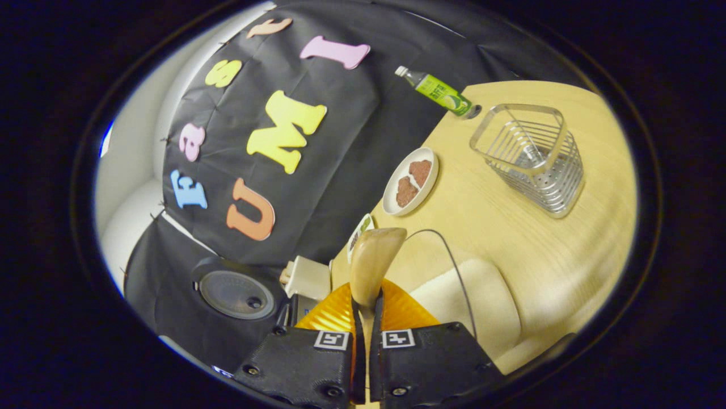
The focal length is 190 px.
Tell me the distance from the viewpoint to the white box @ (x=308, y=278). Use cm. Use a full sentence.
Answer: Relative to the camera, the white box @ (x=308, y=278) sits at a depth of 57.5 centimetres.
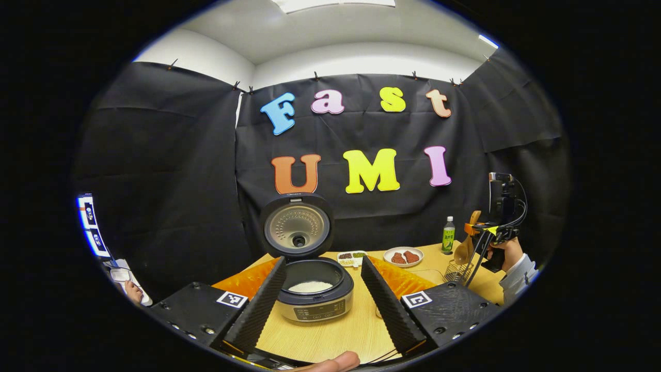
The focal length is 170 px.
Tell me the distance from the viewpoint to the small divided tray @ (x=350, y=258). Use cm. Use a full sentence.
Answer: Relative to the camera, the small divided tray @ (x=350, y=258) sits at a depth of 76.2 centimetres.
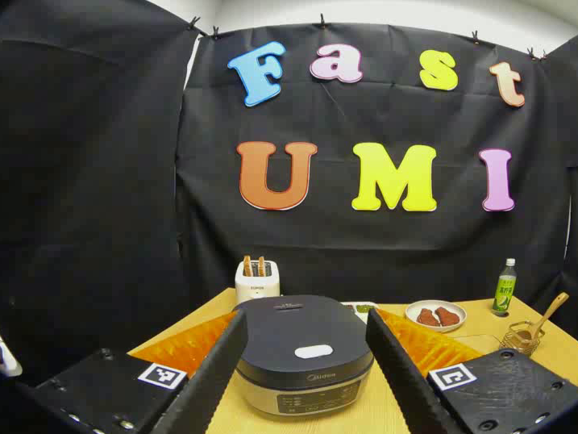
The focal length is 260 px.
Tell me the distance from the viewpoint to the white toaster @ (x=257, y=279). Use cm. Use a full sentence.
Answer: Relative to the camera, the white toaster @ (x=257, y=279) sits at a depth of 66.7 centimetres.
